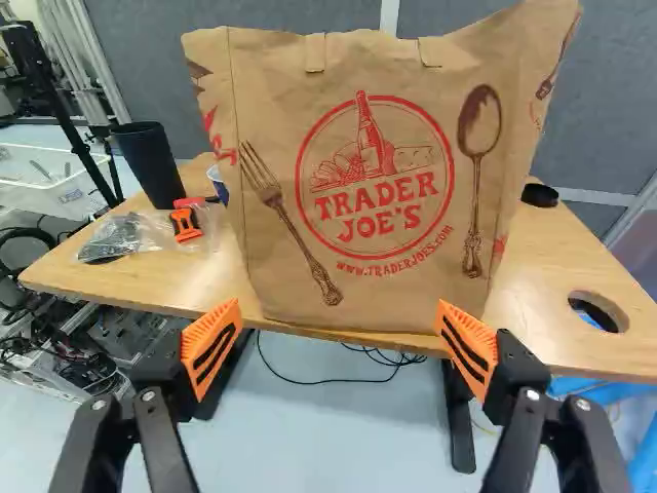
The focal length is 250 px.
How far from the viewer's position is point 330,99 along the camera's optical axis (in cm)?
24.2

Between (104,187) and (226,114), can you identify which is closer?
(226,114)

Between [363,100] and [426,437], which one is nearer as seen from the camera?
[363,100]

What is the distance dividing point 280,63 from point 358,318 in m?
0.292

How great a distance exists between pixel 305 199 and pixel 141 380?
0.685 feet

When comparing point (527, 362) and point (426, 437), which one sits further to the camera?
point (426, 437)

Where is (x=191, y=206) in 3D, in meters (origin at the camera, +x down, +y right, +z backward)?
(-0.106, -0.312, -0.520)

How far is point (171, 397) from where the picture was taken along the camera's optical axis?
108mm

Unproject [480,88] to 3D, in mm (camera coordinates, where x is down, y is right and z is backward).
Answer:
(-153, 130, -221)

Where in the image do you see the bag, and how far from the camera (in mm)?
(376,277), 296 mm

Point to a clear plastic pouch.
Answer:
(114, 237)

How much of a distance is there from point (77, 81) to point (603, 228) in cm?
425.2

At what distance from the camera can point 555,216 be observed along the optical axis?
541mm

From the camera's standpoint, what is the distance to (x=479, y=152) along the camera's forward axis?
0.782 feet

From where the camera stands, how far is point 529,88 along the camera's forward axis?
208 millimetres

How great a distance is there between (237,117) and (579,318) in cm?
51.8

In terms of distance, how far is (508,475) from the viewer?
78 mm

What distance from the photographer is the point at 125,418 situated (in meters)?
0.102

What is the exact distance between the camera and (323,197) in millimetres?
269
